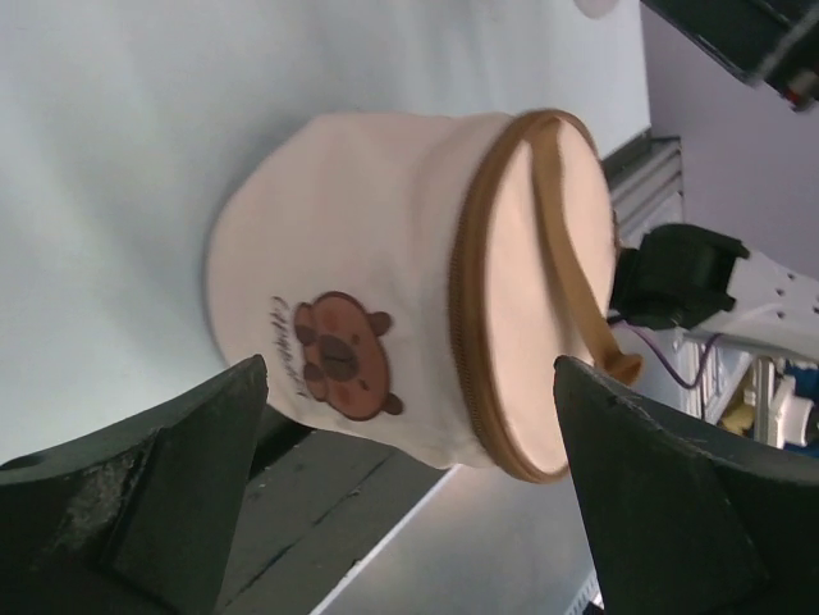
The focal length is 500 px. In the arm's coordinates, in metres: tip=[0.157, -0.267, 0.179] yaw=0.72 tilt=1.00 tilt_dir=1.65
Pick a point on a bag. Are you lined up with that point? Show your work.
Bag: at (411, 265)
Spot straight below the gripper: (198, 313)
Error right in the picture ~ 0.033 m
Error up in the picture ~ 0.028 m
Picture right, in the arm's axes = (cos(yaw), sin(yaw)) = (cos(0.72), sin(0.72)) = (0.752, 0.659)
Picture up, in the arm's axes = (-sin(yaw), cos(yaw)) = (-0.659, 0.752)
Move = error right * picture right + error up * picture up = 0.033 * (0.752, 0.659) + 0.028 * (-0.659, 0.752) = (0.006, 0.043) m
New position = tip + move = (0.157, -0.267) + (0.006, 0.043) = (0.163, -0.224) m
Distance to move = sqrt(0.006**2 + 0.043**2) = 0.043 m
Lined up (within 0.02 m)? 0.043 >= 0.02, so no
